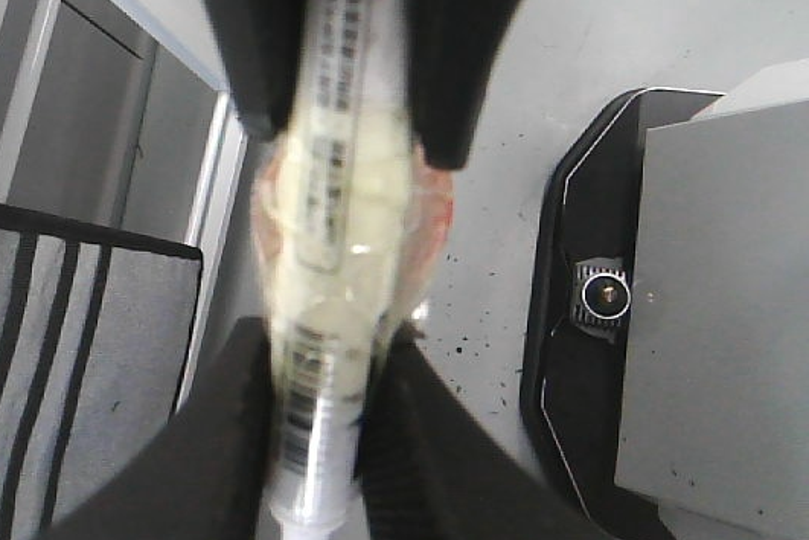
On the wrist camera, does the arm need to shift up or down to be pointed dead at the marker at (343, 115)?
=> In my own camera frame, to point at the marker at (343, 115) I have to go up.
Find the left/right offset of the marker at (343, 115) relative to the tips of the gripper.
=> The TCP must translate sideways to align with the marker at (343, 115), by 0.2 centimetres to the right.
